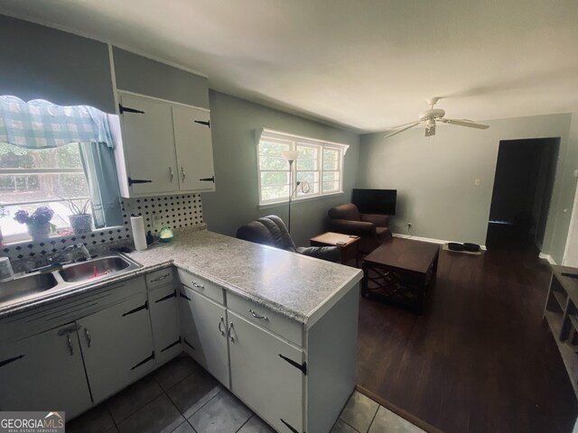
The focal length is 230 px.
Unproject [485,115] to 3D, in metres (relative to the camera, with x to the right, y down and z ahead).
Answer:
(3.18, -1.63, 3.74)

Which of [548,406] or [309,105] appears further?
[309,105]

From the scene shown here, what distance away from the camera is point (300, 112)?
350cm

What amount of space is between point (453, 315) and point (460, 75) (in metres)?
2.34

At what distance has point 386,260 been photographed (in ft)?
8.77

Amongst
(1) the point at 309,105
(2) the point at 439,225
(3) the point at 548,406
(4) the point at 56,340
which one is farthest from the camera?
(2) the point at 439,225

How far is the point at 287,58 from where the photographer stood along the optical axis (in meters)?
1.84

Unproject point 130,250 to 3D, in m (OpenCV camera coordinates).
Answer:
(-1.25, 0.27, 1.82)

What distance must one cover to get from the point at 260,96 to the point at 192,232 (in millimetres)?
1753

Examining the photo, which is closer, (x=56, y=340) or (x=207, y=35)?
(x=56, y=340)

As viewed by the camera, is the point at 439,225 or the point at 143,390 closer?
the point at 143,390

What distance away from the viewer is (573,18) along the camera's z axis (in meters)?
1.33

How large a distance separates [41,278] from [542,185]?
7.83m

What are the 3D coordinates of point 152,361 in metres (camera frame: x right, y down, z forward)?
(-0.96, 1.02, 1.62)

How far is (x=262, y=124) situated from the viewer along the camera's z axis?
3111 millimetres

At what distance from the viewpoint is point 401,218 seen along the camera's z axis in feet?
17.1

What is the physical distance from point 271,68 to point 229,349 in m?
2.19

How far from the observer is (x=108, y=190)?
181 centimetres

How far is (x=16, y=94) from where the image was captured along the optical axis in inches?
50.7

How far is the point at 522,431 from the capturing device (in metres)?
1.31

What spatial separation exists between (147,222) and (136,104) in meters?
0.94

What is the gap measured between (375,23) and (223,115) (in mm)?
1765

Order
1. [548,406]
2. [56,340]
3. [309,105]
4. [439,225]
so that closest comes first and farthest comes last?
[56,340], [548,406], [309,105], [439,225]
